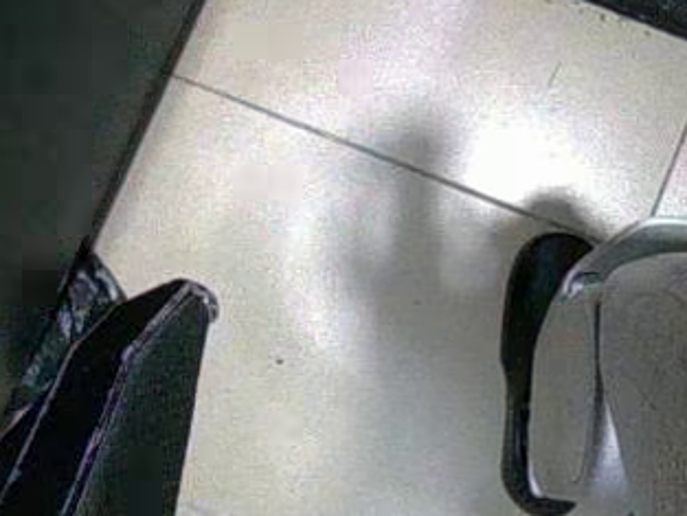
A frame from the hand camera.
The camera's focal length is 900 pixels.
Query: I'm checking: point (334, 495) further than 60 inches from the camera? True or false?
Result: false
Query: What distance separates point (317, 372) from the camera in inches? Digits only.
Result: 24.9
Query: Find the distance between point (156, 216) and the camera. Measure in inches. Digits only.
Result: 25.0
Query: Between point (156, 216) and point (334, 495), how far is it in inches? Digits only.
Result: 9.0
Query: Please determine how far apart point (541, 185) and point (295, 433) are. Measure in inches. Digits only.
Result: 9.5
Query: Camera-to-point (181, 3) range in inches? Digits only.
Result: 23.2
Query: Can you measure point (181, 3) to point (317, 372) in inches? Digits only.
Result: 10.4
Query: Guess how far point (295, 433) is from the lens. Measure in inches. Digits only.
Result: 25.1
